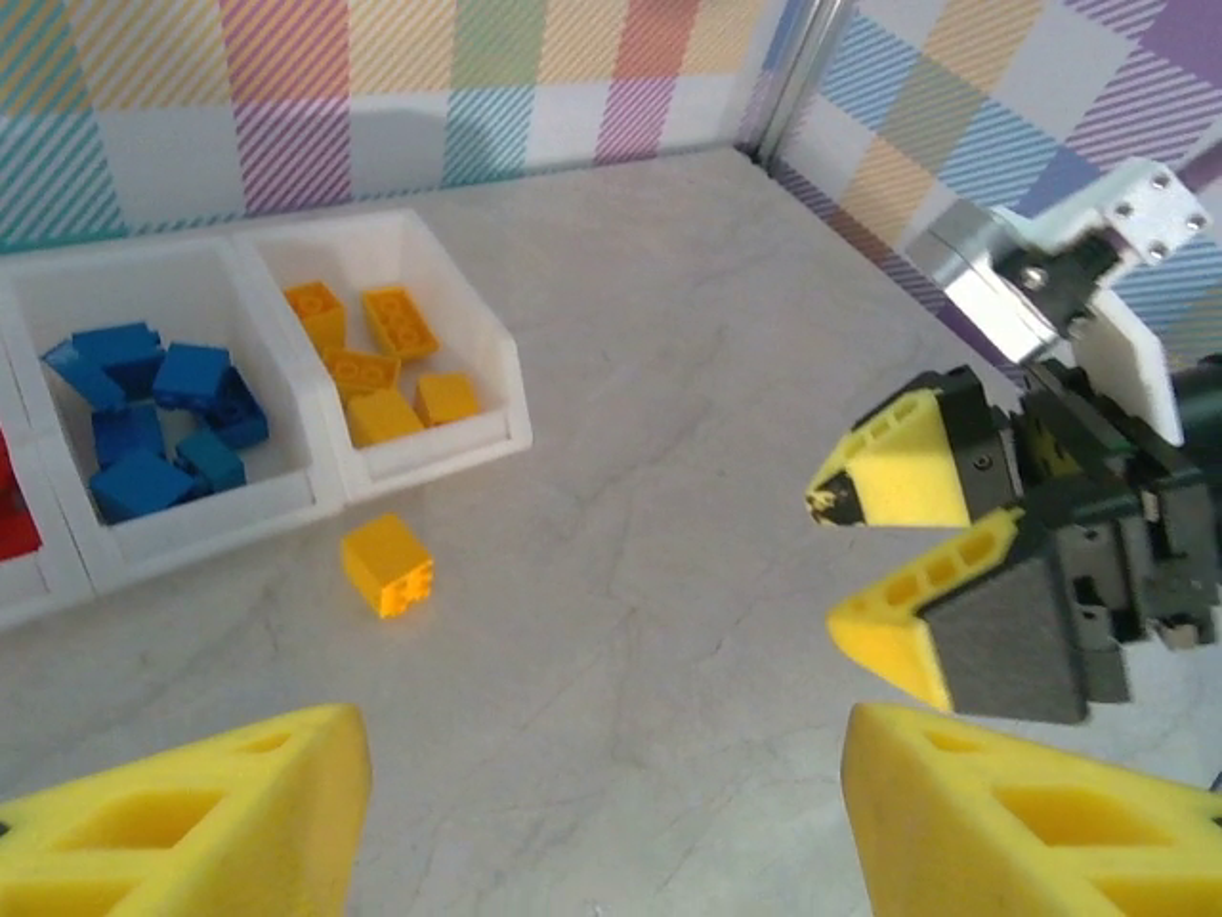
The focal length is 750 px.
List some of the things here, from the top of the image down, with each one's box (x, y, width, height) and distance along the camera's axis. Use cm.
1. white plastic bin: [233, 208, 300, 294], 49.9 cm
2. white plastic bin: [0, 239, 344, 353], 44.7 cm
3. yellow toy brick: [284, 281, 62, 72], 47.0 cm
4. yellow toy brick: [363, 287, 76, 74], 51.8 cm
5. blue toy brick: [71, 323, 95, 76], 42.7 cm
6. blue toy brick: [42, 340, 84, 71], 38.8 cm
7. blue toy brick: [153, 342, 78, 71], 41.8 cm
8. yellow toy brick: [323, 350, 76, 51], 47.5 cm
9. white plastic bin: [0, 359, 92, 271], 33.3 cm
10. blue toy brick: [202, 367, 67, 82], 43.4 cm
11. yellow toy brick: [416, 373, 63, 55], 46.7 cm
12. yellow toy brick: [346, 390, 78, 57], 44.3 cm
13. blue toy brick: [92, 403, 74, 65], 40.8 cm
14. blue toy brick: [176, 430, 70, 63], 39.8 cm
15. blue toy brick: [90, 449, 105, 74], 37.8 cm
16. yellow toy brick: [342, 514, 91, 105], 38.9 cm

